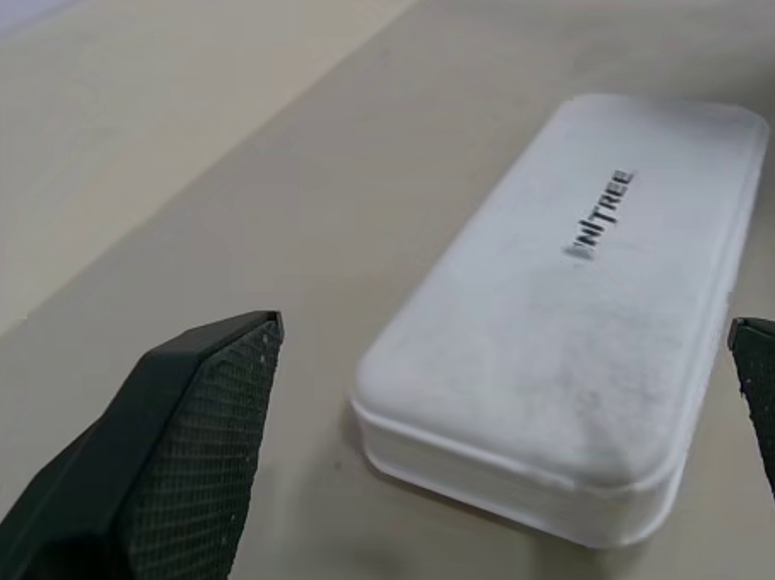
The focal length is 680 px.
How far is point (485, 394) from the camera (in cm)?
16.2
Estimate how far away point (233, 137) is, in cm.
36.1
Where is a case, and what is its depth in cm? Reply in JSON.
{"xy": [535, 384], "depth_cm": 16.3}
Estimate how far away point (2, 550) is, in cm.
5.6
